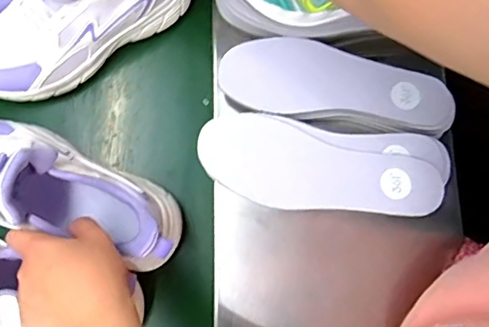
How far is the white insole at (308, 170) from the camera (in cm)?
43.0
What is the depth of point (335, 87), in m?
0.444
